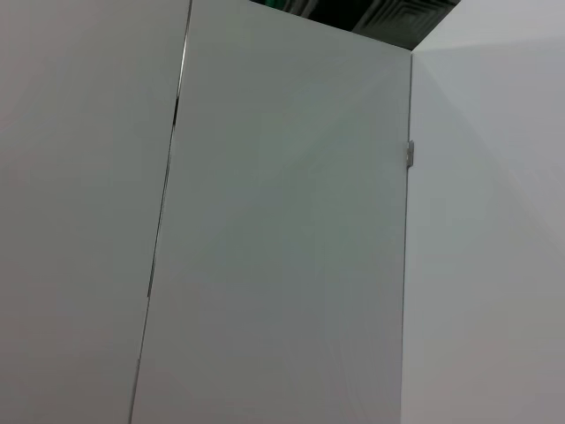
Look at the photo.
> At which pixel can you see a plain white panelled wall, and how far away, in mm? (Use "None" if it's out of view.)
282,247, 730 millimeters
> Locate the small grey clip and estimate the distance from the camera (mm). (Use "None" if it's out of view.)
409,154, 810 millimeters
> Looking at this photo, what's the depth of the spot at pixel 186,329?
Around 680 millimeters.
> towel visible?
No.
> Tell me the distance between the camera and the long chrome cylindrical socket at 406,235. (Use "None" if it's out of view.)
None
